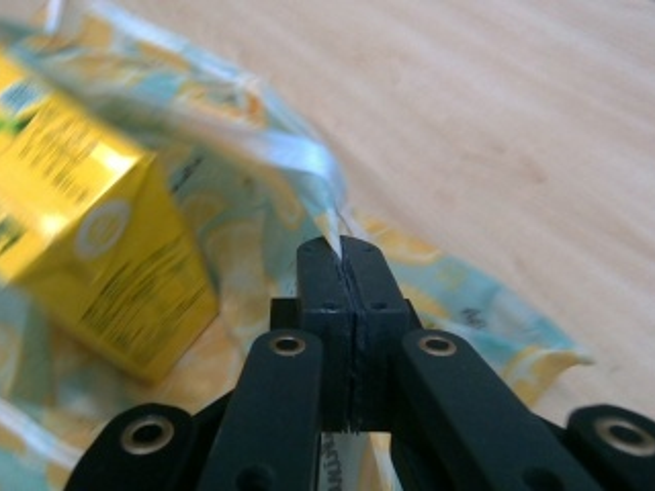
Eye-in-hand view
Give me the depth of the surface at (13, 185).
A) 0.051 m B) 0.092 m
B
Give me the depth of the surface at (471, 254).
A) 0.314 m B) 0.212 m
B
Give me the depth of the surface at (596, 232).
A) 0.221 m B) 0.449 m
A
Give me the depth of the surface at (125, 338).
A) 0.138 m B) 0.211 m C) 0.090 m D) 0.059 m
A
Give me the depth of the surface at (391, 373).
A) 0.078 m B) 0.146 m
A
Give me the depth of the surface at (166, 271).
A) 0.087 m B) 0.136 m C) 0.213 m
B
